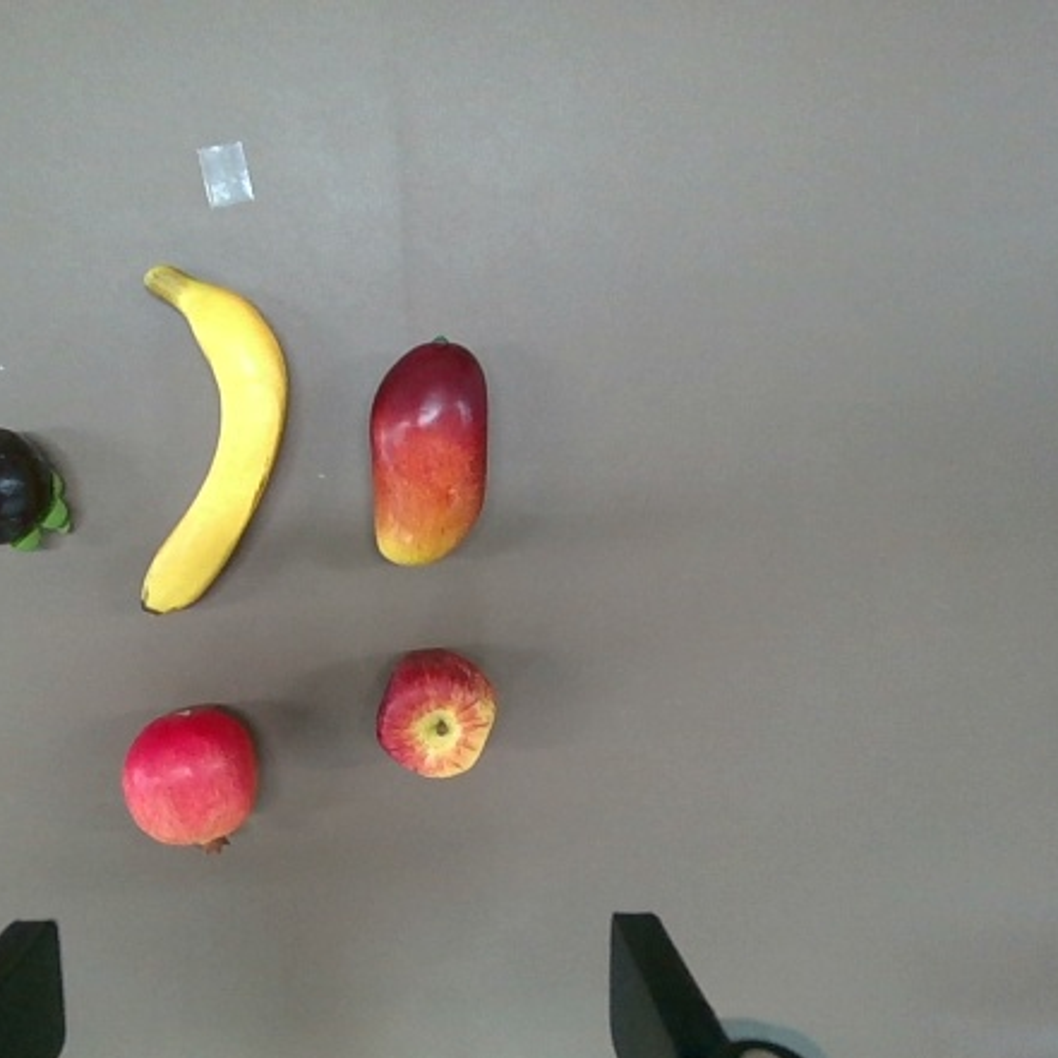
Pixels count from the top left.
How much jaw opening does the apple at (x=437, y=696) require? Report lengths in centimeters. around 6.3 centimeters
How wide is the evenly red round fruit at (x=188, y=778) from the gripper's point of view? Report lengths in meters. around 0.075 meters
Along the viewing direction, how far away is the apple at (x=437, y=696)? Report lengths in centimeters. around 51.7 centimeters
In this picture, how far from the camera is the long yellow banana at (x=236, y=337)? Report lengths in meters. around 0.489 meters
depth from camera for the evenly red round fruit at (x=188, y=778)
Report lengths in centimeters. around 51.7 centimeters
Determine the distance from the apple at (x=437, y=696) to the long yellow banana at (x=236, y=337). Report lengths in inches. around 8.7 inches
